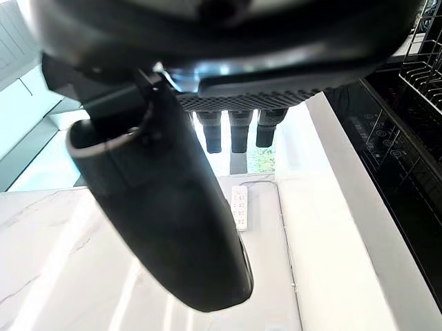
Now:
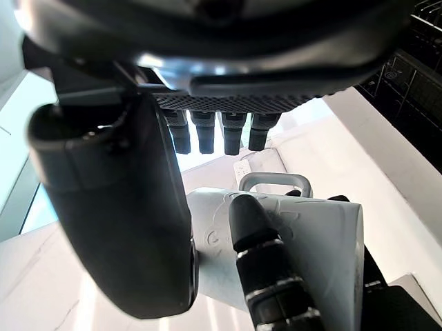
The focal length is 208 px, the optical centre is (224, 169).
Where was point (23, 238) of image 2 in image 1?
[9, 195]
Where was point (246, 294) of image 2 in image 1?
moved
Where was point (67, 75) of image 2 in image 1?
on the gripper
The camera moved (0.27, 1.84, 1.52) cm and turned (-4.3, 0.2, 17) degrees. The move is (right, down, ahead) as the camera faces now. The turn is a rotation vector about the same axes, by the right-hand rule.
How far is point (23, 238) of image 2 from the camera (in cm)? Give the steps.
Match in image 1: (9, 195)
Lens distortion: small
With the camera's turn undone = (9, 195) rotated by (4.3, -0.2, -17) degrees = (26, 240)
Shift in x = 26 - 23 = 3 px, too small to triangulate
Estimated depth ≈ 102.4 cm
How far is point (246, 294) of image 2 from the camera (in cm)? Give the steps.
Match in image 1: it moved, so can't triangulate
Estimated depth ≈ 7.1 cm
